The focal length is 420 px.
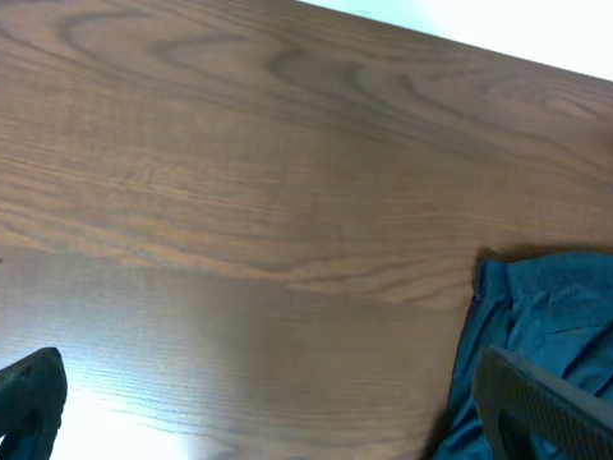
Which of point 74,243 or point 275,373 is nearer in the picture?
point 74,243

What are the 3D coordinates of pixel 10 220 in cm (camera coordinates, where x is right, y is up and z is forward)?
(-30.8, 1.0, 40.2)

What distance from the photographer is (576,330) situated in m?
0.52

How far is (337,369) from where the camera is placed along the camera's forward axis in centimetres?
47.5

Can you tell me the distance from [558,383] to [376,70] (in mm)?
509

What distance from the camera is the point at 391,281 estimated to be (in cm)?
50.3

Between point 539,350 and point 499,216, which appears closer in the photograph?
point 539,350

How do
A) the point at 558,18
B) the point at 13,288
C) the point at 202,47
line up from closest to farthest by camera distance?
the point at 13,288 → the point at 202,47 → the point at 558,18

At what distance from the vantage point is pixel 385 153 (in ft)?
1.71

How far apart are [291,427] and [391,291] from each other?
0.19m

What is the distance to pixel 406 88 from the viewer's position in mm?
539

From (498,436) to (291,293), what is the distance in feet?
1.27

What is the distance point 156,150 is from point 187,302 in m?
0.17

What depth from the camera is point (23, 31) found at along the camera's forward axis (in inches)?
16.73

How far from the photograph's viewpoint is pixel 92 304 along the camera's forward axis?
414 mm

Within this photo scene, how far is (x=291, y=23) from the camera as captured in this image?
1.669 feet

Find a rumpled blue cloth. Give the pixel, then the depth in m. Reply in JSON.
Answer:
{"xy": [557, 334], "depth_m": 0.508}

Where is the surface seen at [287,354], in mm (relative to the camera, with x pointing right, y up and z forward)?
(-21, -138, 462)
